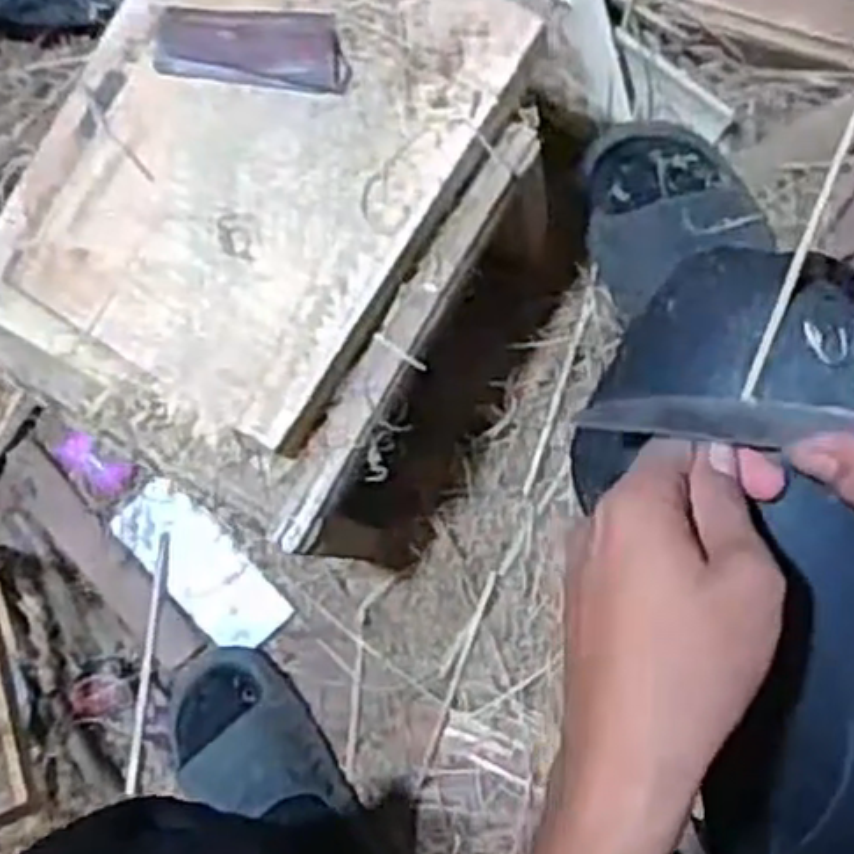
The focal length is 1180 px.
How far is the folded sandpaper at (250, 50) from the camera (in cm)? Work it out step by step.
Edges: (152, 46), (344, 55)
Actual size: about 10.9 cm
Size in pixels = sqrt((344 - 152)^2 + (55 - 46)^2) = 192 px
Distance from the camera = focal length * actual size / size in pixels = 1180 * 10.9 / 192 = 67.0 cm
